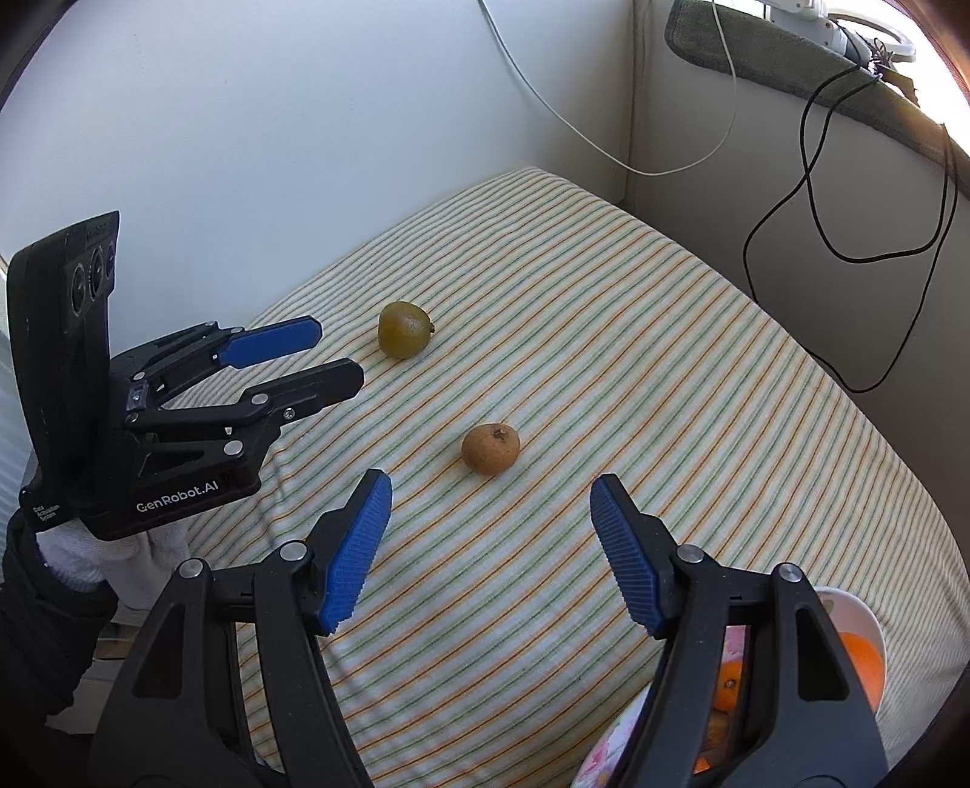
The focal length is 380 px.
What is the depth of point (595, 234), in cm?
25.6
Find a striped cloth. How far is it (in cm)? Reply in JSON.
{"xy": [490, 650], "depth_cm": 13.6}
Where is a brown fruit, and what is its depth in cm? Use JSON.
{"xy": [490, 450], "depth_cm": 16.9}
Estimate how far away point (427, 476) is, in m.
0.185
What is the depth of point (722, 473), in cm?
16.0
